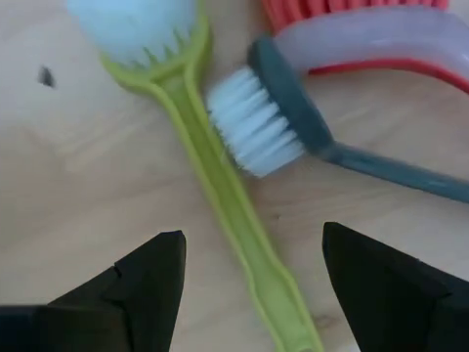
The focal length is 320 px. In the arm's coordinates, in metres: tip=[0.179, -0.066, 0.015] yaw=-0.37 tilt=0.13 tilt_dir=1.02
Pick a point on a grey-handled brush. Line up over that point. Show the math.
Grey-handled brush: pixel (266, 117)
Going straight down, the gripper lands at: (245, 214)
Error right in the picture ≈ 0.003 m
Error up in the picture ≈ 0.040 m
Picture right, in the arm's axes = (cos(yaw), sin(yaw)) = (cos(-0.37), sin(-0.37)) = (0.932, -0.362)
Picture up, in the arm's axes = (-sin(yaw), cos(yaw)) = (0.362, 0.932)
Move = error right × picture right + error up × picture up = 0.003 × (0.932, -0.362) + 0.040 × (0.362, 0.932) = (0.017, 0.036) m
New position = tip + move = (0.179, -0.066) + (0.017, 0.036) = (0.196, -0.030) m
Distance to move = √(0.017² + 0.036²) = 0.040 m
Lined up before moving (within 0.02 m)? 0.040 ≥ 0.02, so no
